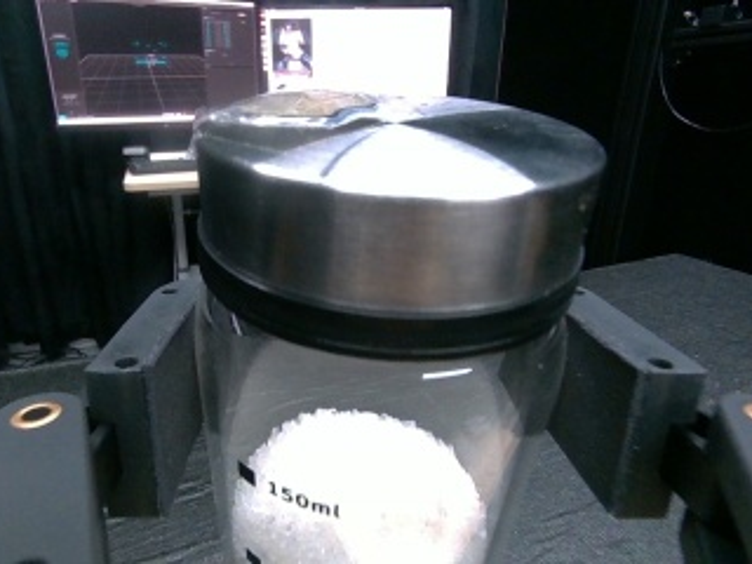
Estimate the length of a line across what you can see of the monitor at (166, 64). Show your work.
Actual size: about 73.8 cm
Opposite edges: (48, 64), (257, 64)
Apparent size = 257 - 48 = 209 px
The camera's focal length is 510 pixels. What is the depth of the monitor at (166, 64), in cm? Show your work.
Depth = focal length * actual size / apparent size = 510 * 73.8 / 209 = 180.1 cm
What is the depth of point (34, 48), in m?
1.916
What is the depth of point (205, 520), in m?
0.157
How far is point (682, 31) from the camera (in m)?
1.040
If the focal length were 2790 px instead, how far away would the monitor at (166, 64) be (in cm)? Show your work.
Depth = focal length * actual size / apparent size = 2790 * 73.8 / 209 = 985.2 cm
